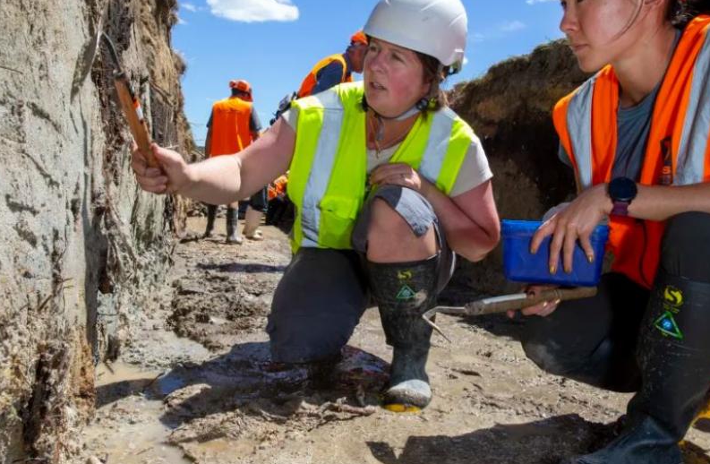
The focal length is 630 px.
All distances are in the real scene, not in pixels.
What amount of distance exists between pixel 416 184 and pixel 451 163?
22 centimetres

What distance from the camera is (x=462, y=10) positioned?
2387mm

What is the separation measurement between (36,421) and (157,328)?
5.10 feet

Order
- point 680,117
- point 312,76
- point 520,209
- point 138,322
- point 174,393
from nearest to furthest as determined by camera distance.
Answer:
point 680,117 → point 174,393 → point 138,322 → point 312,76 → point 520,209

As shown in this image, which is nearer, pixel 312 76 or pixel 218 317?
pixel 218 317

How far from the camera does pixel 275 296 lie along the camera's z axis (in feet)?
8.13

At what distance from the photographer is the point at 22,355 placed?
1.49m

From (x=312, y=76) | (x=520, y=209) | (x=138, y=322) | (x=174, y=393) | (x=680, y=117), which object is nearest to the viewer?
(x=680, y=117)

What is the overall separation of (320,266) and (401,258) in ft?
1.27

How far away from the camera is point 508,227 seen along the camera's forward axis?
1.80 m

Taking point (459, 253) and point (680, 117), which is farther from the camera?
point (459, 253)

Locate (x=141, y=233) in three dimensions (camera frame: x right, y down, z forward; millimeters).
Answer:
(-1152, 7, 3434)

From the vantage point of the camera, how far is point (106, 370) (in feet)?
8.02

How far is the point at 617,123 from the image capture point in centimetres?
205

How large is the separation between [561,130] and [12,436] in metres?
1.90

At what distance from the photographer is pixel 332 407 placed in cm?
209

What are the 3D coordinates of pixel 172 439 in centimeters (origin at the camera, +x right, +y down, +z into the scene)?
(-55, 62, 192)

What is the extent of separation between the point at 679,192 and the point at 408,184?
88 cm

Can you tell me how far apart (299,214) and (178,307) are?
1.27 metres

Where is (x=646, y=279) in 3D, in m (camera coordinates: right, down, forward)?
(0.93, 0.15, 2.02)

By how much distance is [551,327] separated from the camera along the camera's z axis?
205 cm

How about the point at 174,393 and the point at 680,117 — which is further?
the point at 174,393

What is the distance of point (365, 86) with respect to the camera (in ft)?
7.57
